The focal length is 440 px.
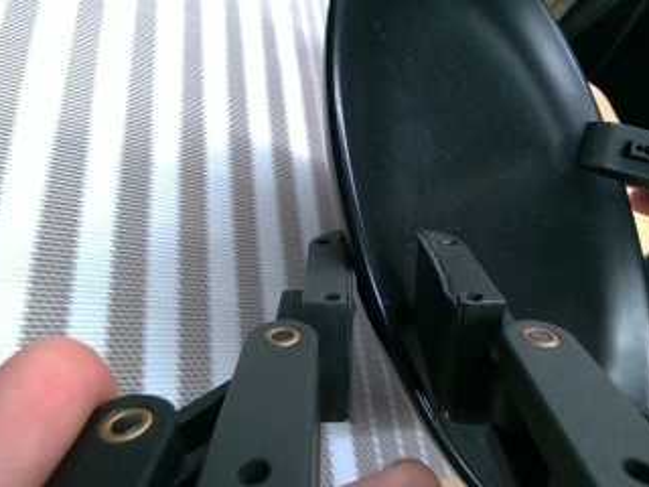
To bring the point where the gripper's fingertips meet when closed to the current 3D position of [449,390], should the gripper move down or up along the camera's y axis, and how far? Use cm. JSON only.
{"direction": "down", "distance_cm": 1.9}

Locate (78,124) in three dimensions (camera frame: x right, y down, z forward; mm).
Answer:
(-93, -45, 170)

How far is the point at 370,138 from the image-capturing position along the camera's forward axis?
0.124 metres

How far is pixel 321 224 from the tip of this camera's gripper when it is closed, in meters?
0.107

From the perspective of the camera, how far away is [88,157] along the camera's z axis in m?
0.166

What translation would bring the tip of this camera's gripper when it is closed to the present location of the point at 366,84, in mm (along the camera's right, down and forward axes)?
(-3, -53, 13)

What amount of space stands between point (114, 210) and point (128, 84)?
0.062 metres

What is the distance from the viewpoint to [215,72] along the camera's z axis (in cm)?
22.3

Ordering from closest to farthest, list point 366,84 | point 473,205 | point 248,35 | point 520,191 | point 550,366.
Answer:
point 550,366, point 366,84, point 473,205, point 520,191, point 248,35

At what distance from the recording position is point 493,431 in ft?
0.233

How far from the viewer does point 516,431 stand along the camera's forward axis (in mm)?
67

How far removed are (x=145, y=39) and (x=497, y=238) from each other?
18.1 centimetres

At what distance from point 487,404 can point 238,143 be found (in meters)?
0.169

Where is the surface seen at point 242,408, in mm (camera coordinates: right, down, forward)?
(-10, 21, 57)

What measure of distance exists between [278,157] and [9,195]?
113 millimetres

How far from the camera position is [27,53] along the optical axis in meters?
0.171

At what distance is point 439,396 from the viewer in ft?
0.269

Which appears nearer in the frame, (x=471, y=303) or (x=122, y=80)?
(x=471, y=303)

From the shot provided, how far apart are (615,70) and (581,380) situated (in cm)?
157.6

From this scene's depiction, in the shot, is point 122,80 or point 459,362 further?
point 122,80

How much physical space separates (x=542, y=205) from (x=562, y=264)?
1.11 inches

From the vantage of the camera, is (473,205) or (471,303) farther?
(473,205)

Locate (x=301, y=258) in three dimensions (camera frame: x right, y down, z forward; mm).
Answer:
(-10, 7, 201)

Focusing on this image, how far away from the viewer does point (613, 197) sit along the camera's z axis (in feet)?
0.706

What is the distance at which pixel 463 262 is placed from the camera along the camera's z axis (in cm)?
8.5

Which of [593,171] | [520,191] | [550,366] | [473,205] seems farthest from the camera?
[593,171]

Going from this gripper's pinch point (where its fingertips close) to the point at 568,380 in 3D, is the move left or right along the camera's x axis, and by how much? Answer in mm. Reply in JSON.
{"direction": "right", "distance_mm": 18}
